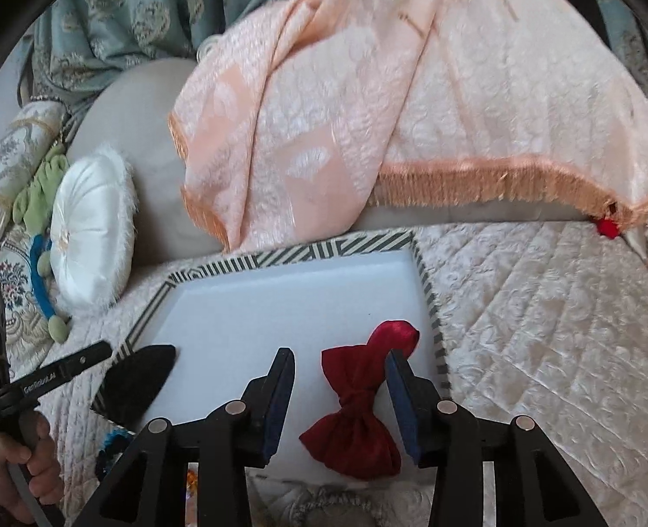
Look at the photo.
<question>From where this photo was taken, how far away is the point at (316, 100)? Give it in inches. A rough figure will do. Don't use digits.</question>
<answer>twelve inches</answer>
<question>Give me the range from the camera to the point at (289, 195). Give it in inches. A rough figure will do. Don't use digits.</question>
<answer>fourteen inches</answer>
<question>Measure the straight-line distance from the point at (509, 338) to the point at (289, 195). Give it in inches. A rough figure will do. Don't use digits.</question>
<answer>twelve inches</answer>
